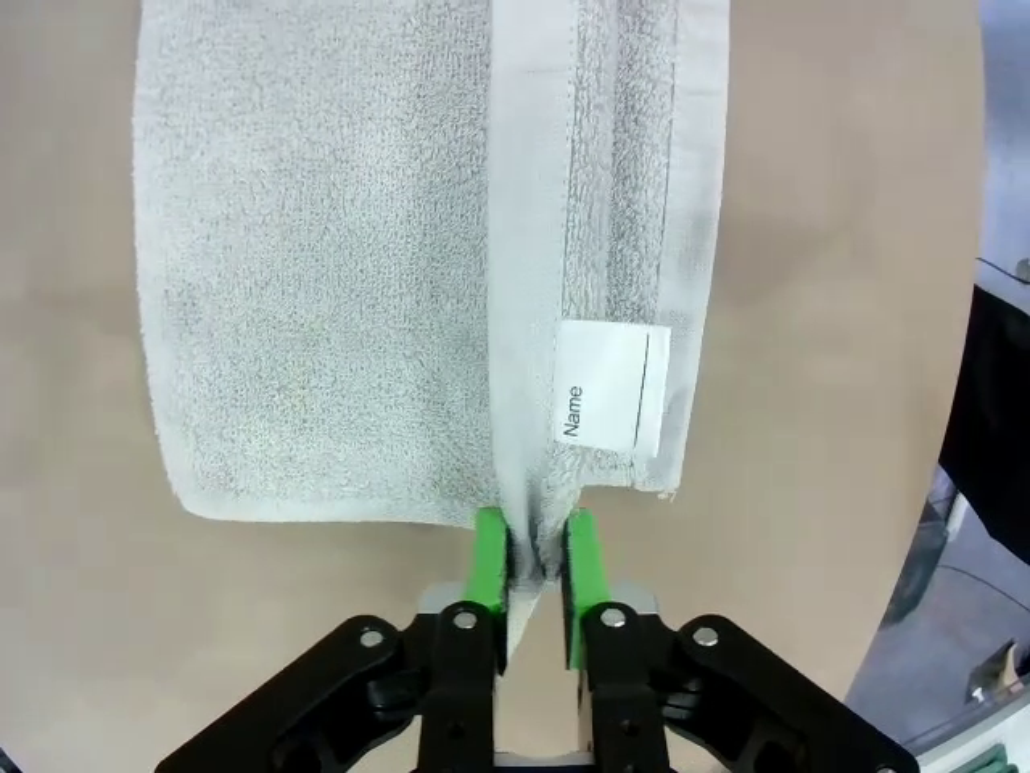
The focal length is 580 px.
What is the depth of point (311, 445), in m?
0.179
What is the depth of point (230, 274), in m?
0.157
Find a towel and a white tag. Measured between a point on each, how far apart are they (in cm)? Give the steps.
Towel: pixel (388, 186), depth ≈ 15.3 cm
White tag: pixel (609, 363), depth ≈ 15.7 cm
Difference in the image plane ≈ 7.8 cm
Depth difference = 15.7 - 15.3 = 0.4 cm
Straight-line distance = √(difference in the image plane² + depth difference²) = √(7.8² + 0.4²) = 7.8 cm
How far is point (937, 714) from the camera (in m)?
1.979
